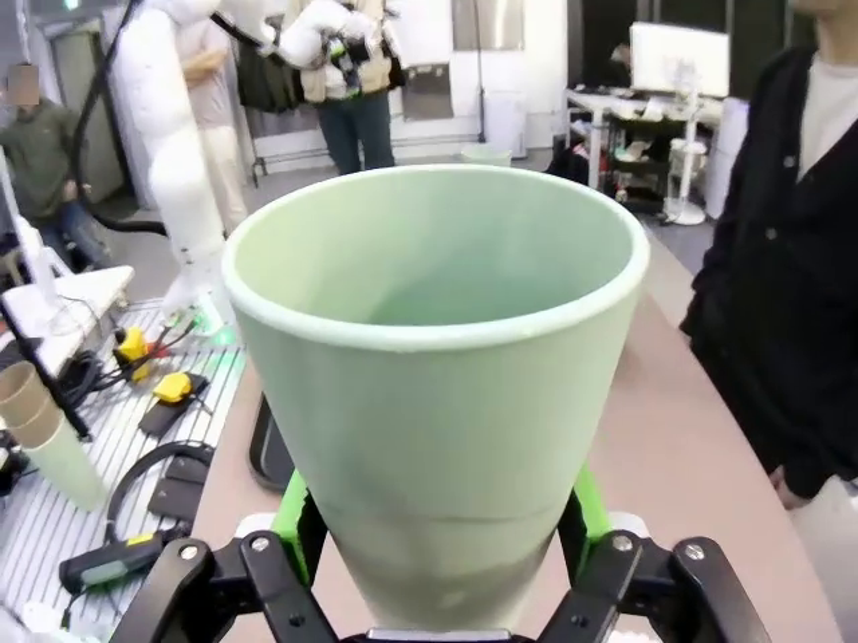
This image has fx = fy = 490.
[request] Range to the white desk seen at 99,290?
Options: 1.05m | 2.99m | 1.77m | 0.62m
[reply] 1.05m
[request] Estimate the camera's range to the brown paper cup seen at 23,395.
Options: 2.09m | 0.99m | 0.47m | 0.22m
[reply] 0.47m
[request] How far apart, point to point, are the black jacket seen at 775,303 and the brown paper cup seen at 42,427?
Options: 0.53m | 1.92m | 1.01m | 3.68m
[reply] 1.01m
